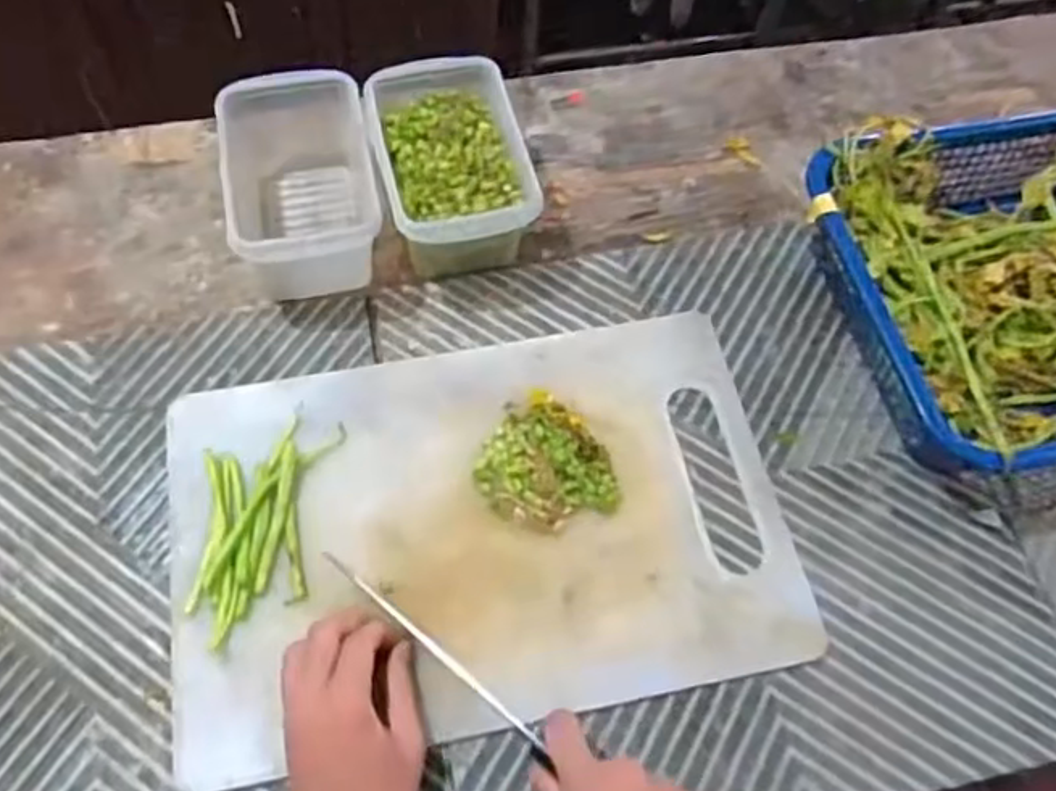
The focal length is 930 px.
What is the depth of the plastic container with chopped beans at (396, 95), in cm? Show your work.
Edge pixels: (427, 58), (481, 270)
Actual size ≈ 16.7 cm
Size in pixels = √((481 - 427)² + (270 - 58)²) = 219 px
Depth = focal length × actual size / size in pixels = 930 × 16.7 / 219 = 70.9 cm
